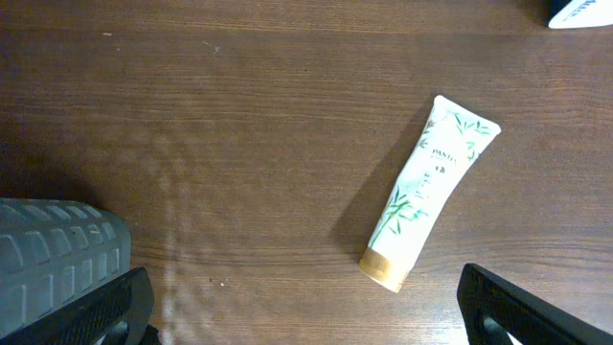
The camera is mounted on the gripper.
<question>Which way to the tube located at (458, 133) from the tool tip, left or right?</question>
<answer>Right.</answer>
<question>how far forward must the claw go to be level with the tube</question>
<answer>25 cm.</answer>
